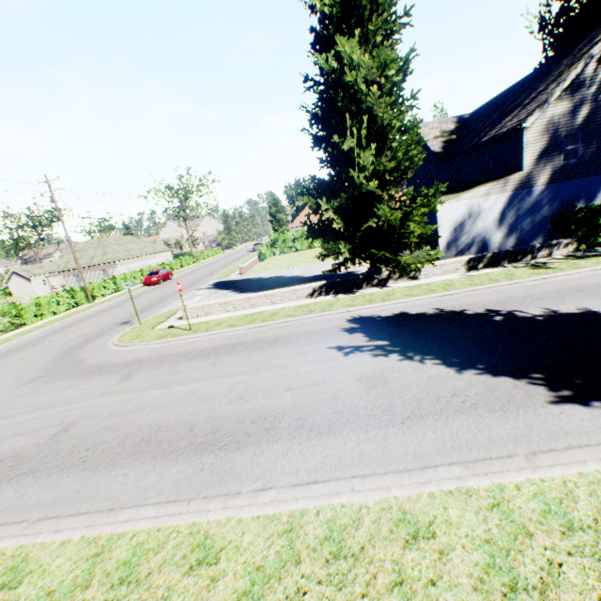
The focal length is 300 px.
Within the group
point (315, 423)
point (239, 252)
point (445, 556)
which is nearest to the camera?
point (445, 556)

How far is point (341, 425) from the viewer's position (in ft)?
19.4

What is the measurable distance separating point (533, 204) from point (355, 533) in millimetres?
20983

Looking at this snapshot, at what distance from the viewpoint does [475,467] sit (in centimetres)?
450

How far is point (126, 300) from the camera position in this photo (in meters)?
27.7

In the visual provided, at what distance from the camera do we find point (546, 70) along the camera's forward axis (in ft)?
63.1

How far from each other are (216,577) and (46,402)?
908cm

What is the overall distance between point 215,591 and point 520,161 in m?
22.6

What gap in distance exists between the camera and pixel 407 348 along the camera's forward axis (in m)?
8.52

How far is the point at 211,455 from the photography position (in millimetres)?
5762

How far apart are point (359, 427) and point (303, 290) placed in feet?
34.0

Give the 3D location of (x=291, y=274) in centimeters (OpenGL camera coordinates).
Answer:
(-74, 215, -2503)

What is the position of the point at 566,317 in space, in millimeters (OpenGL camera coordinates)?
(7600, -496, -8578)

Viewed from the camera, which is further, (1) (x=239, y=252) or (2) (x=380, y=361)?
(1) (x=239, y=252)

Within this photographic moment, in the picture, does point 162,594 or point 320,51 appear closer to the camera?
point 162,594

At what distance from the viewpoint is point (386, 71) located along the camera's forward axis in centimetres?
1297

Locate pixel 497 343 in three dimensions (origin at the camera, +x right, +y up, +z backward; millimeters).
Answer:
(5179, -1125, -7910)

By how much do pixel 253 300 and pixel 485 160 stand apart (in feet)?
60.9

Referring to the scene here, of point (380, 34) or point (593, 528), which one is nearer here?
point (593, 528)

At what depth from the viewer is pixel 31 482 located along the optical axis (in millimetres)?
5973

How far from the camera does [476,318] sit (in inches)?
380

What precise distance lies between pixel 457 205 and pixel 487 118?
10.8m

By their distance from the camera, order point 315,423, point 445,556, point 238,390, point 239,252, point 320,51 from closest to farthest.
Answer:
point 445,556
point 315,423
point 238,390
point 320,51
point 239,252
